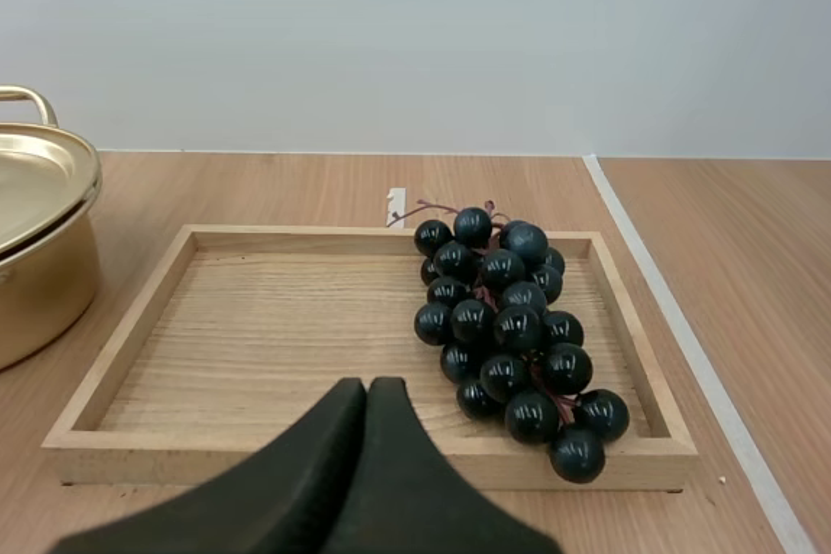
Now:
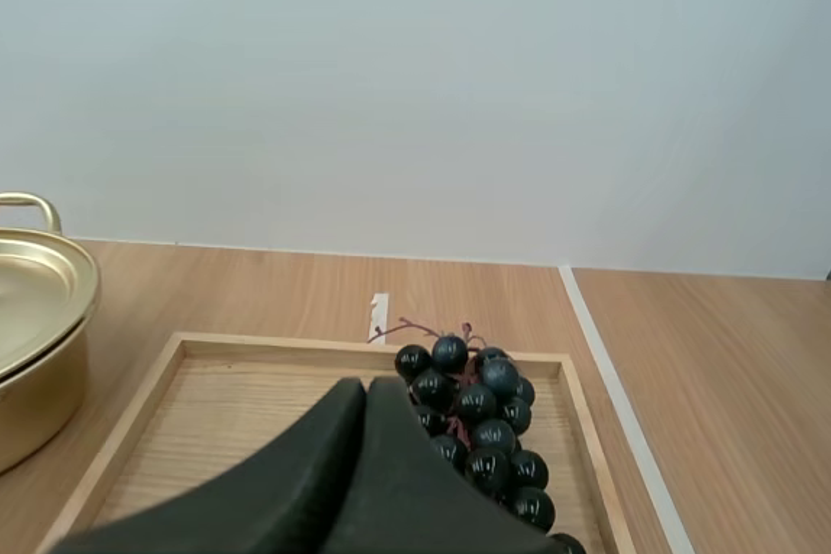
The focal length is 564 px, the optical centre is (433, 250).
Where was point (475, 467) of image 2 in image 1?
[505, 327]
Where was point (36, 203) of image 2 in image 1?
[29, 96]
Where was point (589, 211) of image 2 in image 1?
[615, 93]
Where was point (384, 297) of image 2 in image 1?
[401, 191]
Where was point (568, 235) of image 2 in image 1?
[592, 120]
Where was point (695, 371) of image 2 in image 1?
[733, 248]
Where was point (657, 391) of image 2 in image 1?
[693, 268]
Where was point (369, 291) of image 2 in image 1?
[385, 184]
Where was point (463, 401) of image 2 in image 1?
[489, 267]
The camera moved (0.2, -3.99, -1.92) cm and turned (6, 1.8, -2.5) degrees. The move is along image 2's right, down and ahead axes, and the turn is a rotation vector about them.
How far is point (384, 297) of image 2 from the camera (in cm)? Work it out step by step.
Same point in image 1: (401, 191)
Lens distortion: small
Without the rotation = (401, 191) rotated by (-6, -1.8, 2.5) degrees = (385, 248)
Disparity in y = 248 - 297 = -49 px
Pixels from centre = 248 - 250 = -2 px
Depth = (focal length * move down - pixels from centre * move ahead) / disparity = (564 * (-3.99) - (-2) * (-1.92)) / (-49) = (-2250.36 - 3.84) / (-49) = -2254.2 / (-49) = 46.0 cm
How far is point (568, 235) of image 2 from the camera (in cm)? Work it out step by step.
Same point in image 1: (592, 120)
Lens distortion: small
Without the rotation = (592, 120) rotated by (-6, -1.8, 2.5) degrees = (575, 188)
Disparity in y = 188 - 235 = -47 px
Pixels from centre = 188 - 250 = -62 px
Depth = (focal length * move down - pixels from centre * move ahead) / disparity = (564 * (-3.99) - (-62) * (-1.92)) / (-47) = (-2250.36 - 119.04) / (-47) = -2369.4 / (-47) = 50.4 cm
